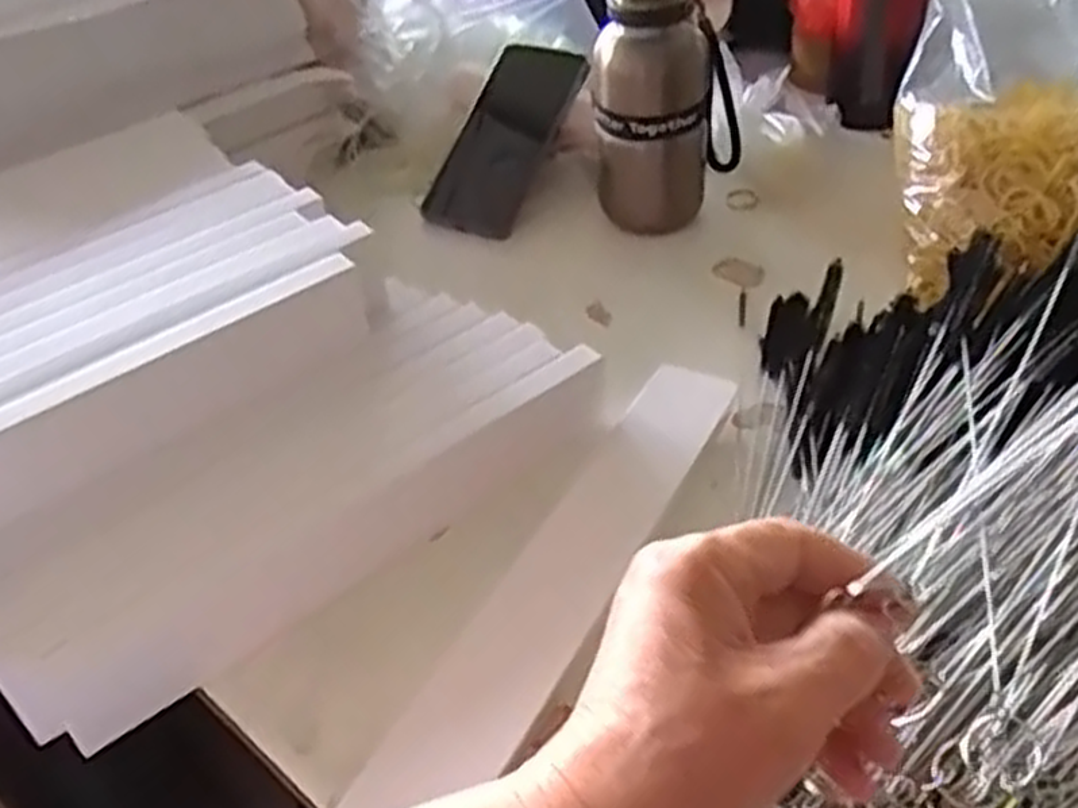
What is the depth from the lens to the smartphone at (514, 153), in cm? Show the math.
Edge pixels: (548, 47), (457, 230)
Physical size across the line of sight ~ 15.3 cm
Size in pixels = sqrt((548 - 457)**2 + (230 - 47)**2) = 204 px
Focal length ~ 1040 px
Distance = focal length * physical size / size in pixels = 1040 * 15.3 / 204 = 78.0 cm
